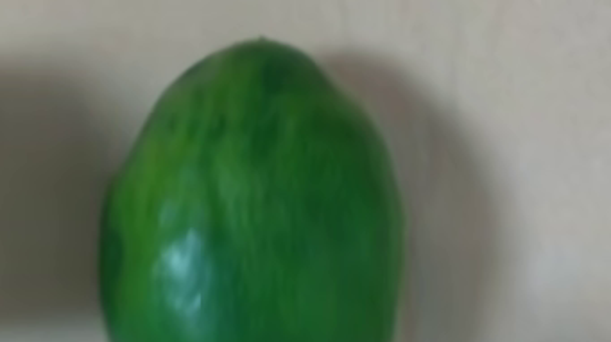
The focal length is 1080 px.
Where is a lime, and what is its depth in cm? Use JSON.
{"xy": [253, 251], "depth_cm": 19.6}
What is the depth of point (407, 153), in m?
0.25
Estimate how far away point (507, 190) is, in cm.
24.8
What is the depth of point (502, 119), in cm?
24.5
